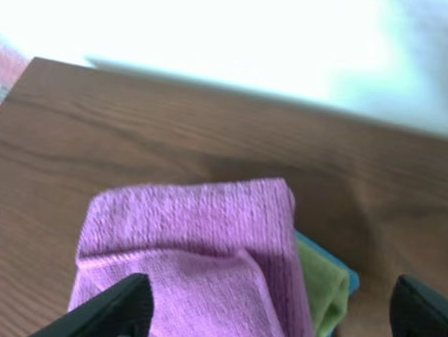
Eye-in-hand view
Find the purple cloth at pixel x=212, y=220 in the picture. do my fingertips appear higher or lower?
Lower
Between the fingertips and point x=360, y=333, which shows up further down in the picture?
Point x=360, y=333
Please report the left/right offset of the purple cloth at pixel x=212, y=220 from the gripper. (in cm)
Left 3.4 cm
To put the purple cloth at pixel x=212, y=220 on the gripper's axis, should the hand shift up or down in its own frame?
Down
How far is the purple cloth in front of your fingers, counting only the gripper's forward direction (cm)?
9.3 cm
